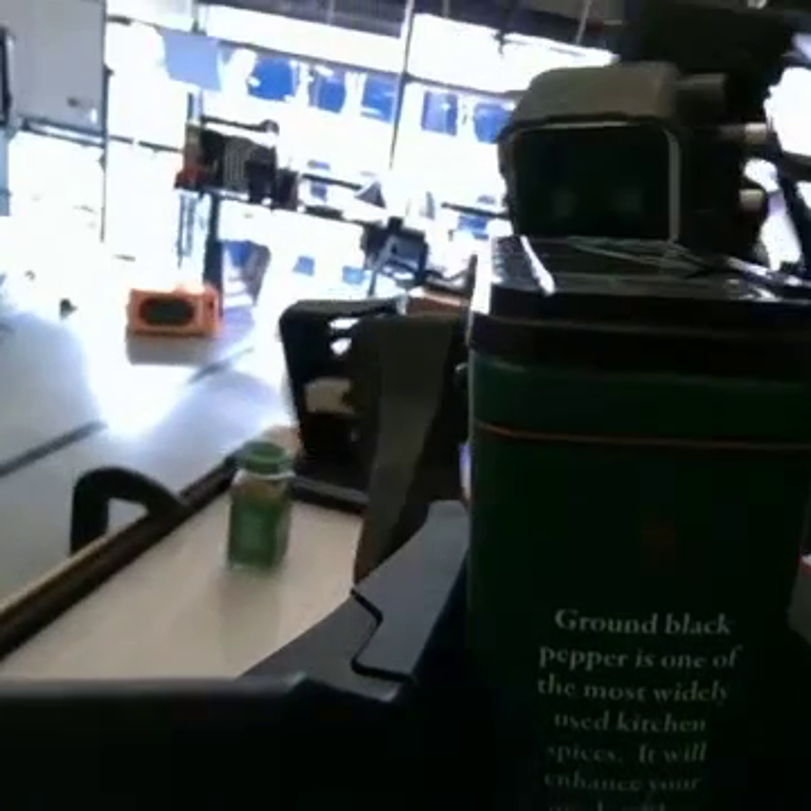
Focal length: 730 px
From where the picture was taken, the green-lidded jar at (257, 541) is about 62 centimetres away.
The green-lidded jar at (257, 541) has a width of 5 centimetres.
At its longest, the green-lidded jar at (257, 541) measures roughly 11 centimetres.
